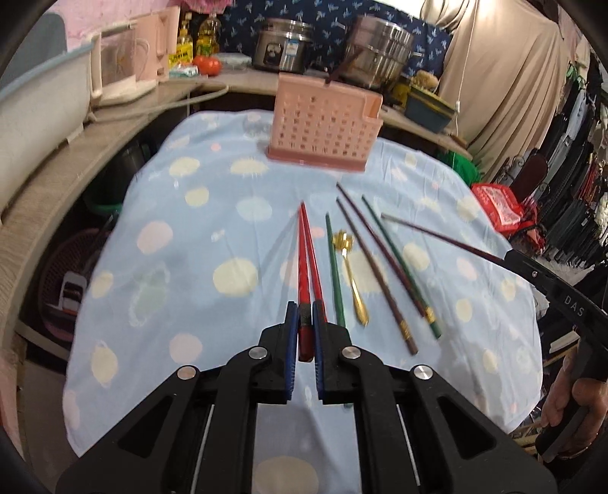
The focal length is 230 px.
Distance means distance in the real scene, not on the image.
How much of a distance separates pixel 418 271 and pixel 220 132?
1.377 ft

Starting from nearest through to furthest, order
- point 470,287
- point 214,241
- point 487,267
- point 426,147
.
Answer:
point 214,241 → point 470,287 → point 487,267 → point 426,147

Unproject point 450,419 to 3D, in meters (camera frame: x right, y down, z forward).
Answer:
(0.046, 0.054, 0.047)

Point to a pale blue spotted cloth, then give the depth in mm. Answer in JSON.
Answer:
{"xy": [182, 243], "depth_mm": 237}

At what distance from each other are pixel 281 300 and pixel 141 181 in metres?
0.29

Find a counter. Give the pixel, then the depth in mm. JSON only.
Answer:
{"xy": [159, 102], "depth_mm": 358}

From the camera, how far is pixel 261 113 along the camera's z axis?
0.44 meters

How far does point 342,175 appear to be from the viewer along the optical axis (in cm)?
38.7

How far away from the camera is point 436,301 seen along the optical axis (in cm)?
26.4

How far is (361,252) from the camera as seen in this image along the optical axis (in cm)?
28.9

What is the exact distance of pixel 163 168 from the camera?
0.31m

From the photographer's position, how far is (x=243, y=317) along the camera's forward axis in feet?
0.67

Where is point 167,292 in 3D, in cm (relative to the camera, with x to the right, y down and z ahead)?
(-13.4, 4.5, 19.8)

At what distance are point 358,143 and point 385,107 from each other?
0.62m

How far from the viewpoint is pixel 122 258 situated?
203 mm

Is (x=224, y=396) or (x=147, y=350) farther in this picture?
(x=147, y=350)

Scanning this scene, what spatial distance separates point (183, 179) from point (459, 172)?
1.13 meters

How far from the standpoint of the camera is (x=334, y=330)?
0.10 meters

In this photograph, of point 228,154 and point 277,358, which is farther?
point 228,154
